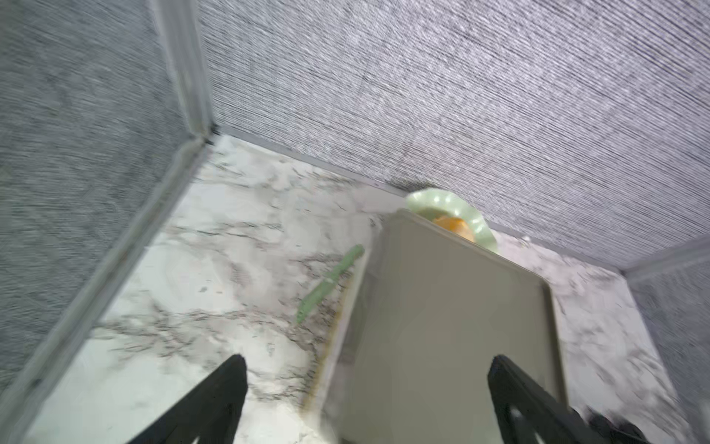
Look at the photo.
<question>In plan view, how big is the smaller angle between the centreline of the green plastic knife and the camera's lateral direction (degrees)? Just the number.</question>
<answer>48</answer>
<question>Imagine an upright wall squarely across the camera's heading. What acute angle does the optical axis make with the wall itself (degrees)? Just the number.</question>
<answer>35</answer>
